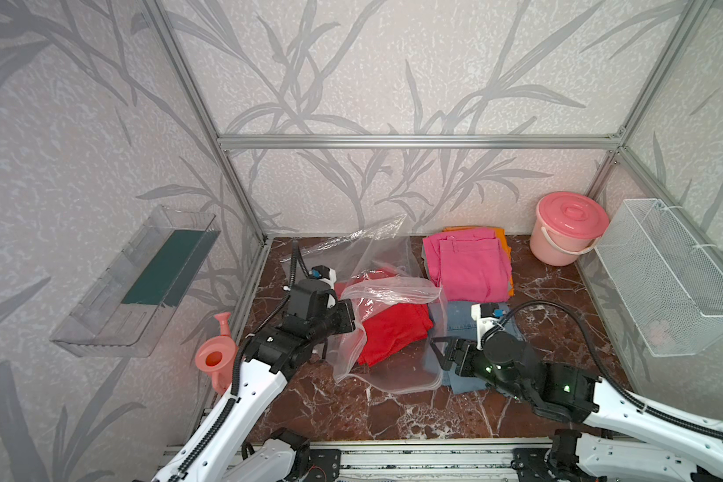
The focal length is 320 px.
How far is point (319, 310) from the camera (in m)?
0.567
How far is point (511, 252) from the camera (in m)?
1.165
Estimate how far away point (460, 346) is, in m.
0.614
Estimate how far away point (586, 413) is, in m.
0.466
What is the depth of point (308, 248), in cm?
119.2
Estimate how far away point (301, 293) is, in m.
0.539
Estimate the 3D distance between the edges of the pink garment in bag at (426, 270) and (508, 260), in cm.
27.2
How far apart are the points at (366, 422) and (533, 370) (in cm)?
48.7
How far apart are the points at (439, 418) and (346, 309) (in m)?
0.400
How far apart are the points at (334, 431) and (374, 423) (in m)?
0.100
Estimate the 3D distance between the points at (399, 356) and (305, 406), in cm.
28.0
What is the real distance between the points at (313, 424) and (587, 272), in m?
1.035
